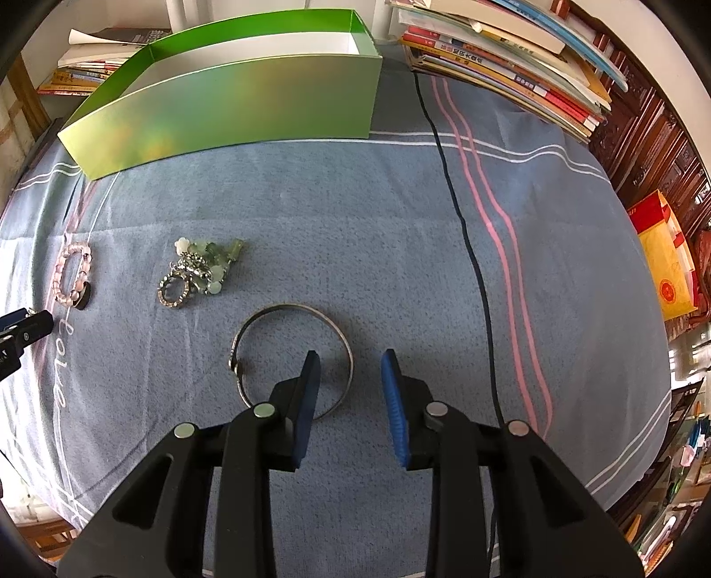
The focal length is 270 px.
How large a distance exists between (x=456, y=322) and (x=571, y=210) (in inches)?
7.17

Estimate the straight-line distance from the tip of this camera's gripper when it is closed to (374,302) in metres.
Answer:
0.034

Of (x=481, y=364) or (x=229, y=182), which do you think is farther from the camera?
(x=229, y=182)

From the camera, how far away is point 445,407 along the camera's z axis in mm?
76

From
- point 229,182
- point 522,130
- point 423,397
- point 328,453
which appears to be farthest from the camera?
point 522,130

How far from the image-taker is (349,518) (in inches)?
3.88

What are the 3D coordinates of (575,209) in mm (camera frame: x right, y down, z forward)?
(216, -77, 190)

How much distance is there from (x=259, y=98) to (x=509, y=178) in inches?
8.04

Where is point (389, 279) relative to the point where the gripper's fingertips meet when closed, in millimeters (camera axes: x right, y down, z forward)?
(19, -42, 18)

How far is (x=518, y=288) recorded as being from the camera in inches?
5.98

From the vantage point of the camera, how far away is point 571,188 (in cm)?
19.8

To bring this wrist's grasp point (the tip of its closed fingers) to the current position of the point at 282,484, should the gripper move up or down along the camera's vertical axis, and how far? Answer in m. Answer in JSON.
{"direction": "down", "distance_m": 0.056}

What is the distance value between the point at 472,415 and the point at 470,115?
0.868 ft

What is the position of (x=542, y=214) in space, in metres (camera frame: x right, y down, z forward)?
(0.156, -0.061, 0.178)

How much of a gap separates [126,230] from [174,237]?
0.050 m

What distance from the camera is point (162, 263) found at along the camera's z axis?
13.8 cm

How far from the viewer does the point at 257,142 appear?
0.181 m

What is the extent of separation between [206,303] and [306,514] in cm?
12.1

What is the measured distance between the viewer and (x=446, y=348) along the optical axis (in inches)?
5.31

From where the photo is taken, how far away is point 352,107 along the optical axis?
0.160m

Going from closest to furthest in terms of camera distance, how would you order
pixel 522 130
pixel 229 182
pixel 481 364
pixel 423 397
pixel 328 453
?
pixel 423 397
pixel 328 453
pixel 481 364
pixel 229 182
pixel 522 130

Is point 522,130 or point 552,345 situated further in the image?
point 522,130

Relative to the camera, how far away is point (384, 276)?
0.484 feet

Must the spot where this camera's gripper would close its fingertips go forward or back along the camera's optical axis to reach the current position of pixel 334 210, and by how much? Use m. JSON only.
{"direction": "forward", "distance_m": 0.032}

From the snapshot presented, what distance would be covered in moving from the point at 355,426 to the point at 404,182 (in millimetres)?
152

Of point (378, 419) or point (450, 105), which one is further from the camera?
point (450, 105)

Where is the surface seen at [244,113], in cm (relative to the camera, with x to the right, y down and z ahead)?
(-7.5, -12.3, 15.1)
